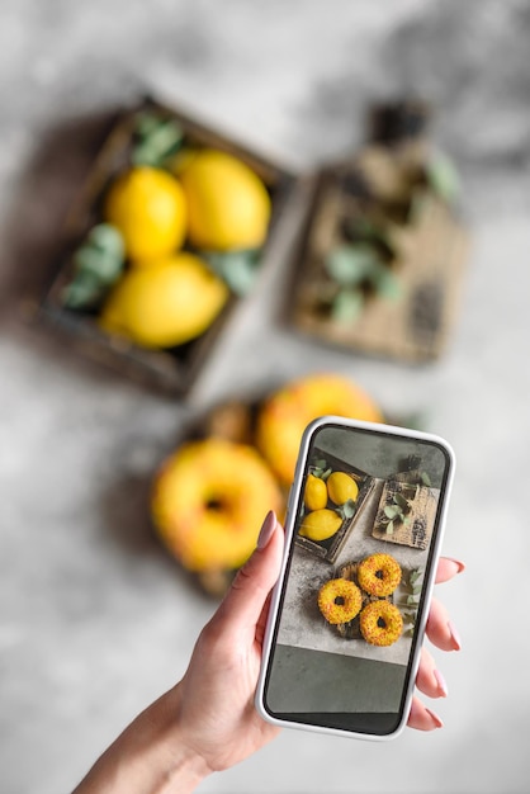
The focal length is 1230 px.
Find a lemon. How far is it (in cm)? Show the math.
Position in the image: (165, 302)
Endpoints: (100, 321), (225, 284)
Size in the image = sqrt((225 - 100)^2 + (321 - 284)^2) = 130 px
Actual size ≈ 8.3 cm
Depth = focal length * actual size / size in the image = 1230 * 8.3 / 130 = 78.5 cm
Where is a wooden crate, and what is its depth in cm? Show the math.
Position in the image: (88, 214)
Endpoints: (113, 369), (192, 118)
Size in the image = sqrt((192 - 113)^2 + (369 - 118)^2) = 263 px
Actual size ≈ 17.0 cm
Depth = focal length * actual size / size in the image = 1230 * 17.0 / 263 = 79.5 cm
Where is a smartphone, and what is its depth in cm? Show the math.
Position in the image: (355, 579)
Endpoints: (325, 731), (383, 426)
Size in the image = sqrt((383 - 325)^2 + (731 - 426)^2) = 310 px
Actual size ≈ 15.3 cm
Depth = focal length * actual size / size in the image = 1230 * 15.3 / 310 = 60.7 cm
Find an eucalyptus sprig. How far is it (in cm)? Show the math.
Position in the image: (95, 268)
Endpoints: (75, 308), (113, 226)
Size in the image = sqrt((113 - 75)^2 + (308 - 226)^2) = 90 px
Actual size ≈ 5.8 cm
Depth = focal length * actual size / size in the image = 1230 * 5.8 / 90 = 79.3 cm
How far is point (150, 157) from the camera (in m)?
0.794
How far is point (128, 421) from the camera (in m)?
0.850
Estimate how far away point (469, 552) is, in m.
0.870
